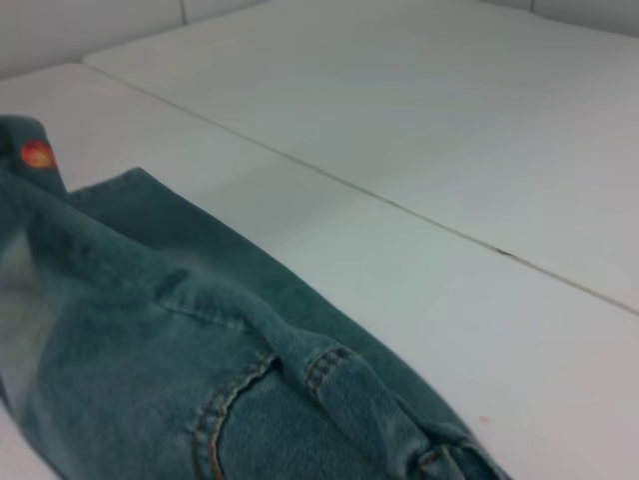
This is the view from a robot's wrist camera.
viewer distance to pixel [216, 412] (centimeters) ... 32.8
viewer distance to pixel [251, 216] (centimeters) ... 52.0
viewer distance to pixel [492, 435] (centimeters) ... 33.0
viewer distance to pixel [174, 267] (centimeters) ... 42.4
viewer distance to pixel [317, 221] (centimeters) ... 50.9
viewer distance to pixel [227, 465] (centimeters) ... 30.9
